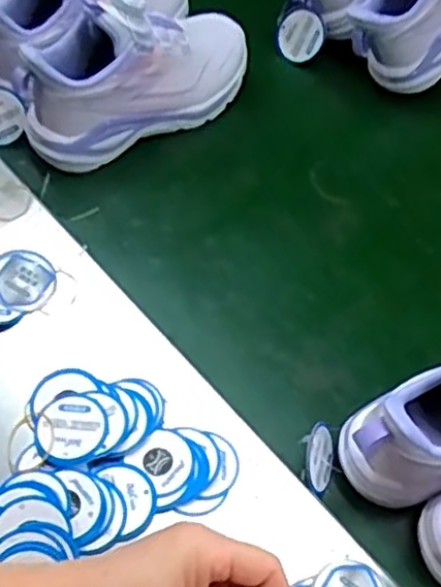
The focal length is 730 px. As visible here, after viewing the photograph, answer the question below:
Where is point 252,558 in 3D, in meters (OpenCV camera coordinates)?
(0.015, 0.123, 0.325)

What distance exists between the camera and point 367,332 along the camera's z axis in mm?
585

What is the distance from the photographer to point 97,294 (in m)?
0.548

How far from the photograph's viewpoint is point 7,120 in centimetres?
63.4

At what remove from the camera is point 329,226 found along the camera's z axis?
2.107 ft

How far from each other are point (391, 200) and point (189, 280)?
20.2 cm

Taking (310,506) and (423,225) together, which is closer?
(310,506)

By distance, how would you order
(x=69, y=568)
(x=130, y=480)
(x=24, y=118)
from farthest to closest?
(x=24, y=118) → (x=130, y=480) → (x=69, y=568)

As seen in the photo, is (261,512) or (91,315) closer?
(261,512)

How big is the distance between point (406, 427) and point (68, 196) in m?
0.335

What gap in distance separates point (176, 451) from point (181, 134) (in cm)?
31.5

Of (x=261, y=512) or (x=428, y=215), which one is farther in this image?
(x=428, y=215)

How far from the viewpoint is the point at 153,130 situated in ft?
2.142

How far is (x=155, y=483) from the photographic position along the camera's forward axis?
1.503 feet

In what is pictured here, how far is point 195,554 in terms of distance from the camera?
1.029ft

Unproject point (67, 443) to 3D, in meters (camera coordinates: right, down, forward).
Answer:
(-0.100, 0.098, 0.467)

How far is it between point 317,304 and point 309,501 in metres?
0.181

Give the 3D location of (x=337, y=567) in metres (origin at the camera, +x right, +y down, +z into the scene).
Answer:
(0.074, 0.173, 0.443)

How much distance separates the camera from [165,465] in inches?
18.34

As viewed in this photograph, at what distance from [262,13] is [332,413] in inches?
21.78

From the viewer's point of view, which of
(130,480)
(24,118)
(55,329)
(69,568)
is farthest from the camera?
(24,118)

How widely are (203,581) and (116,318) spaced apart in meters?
0.258

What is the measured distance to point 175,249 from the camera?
23.70 inches
